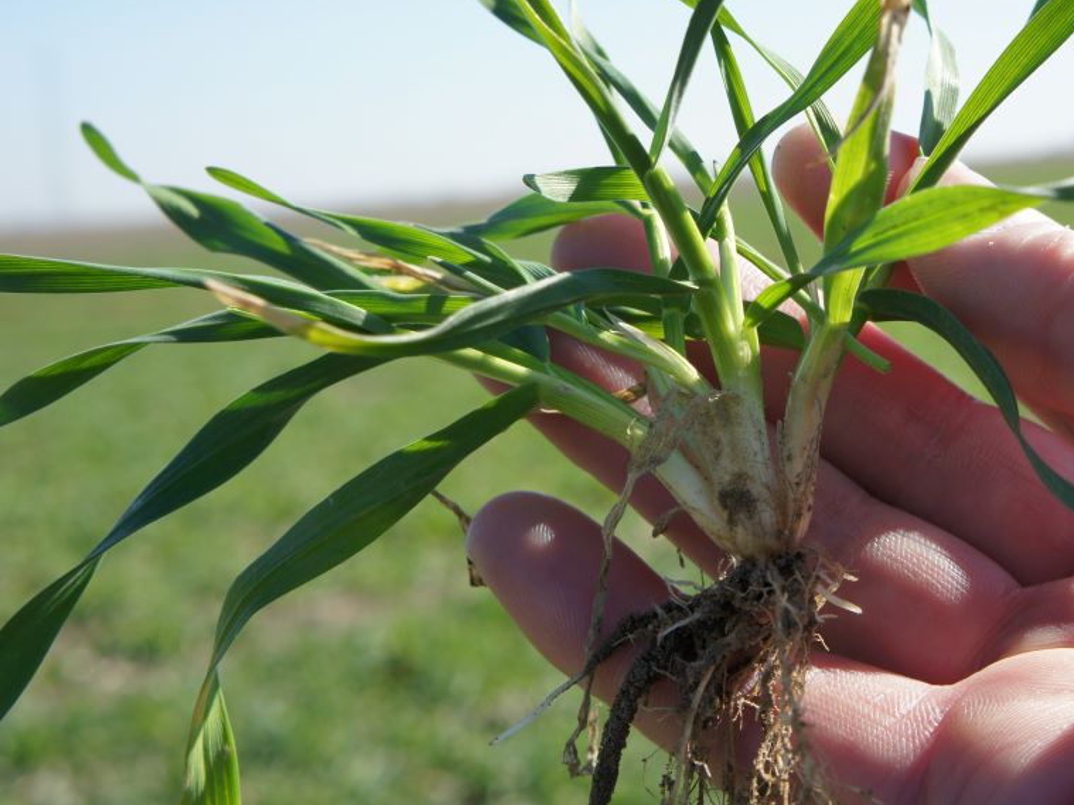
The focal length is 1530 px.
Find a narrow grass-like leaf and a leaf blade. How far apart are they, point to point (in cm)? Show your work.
Narrow grass-like leaf: at (473, 316), depth ≈ 17.3 cm
Leaf blade: at (1008, 410), depth ≈ 20.0 cm
Gap across the image ≈ 6.6 cm
Depth gap = 20.0 - 17.3 = 2.7 cm
Straight-line distance = sqrt(gap across the image^2 + depth gap^2) = sqrt(6.6^2 + 2.7^2) = 7.1 cm
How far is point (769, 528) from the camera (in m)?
0.226
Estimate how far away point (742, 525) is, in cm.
22.5
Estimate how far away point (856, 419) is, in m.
0.283
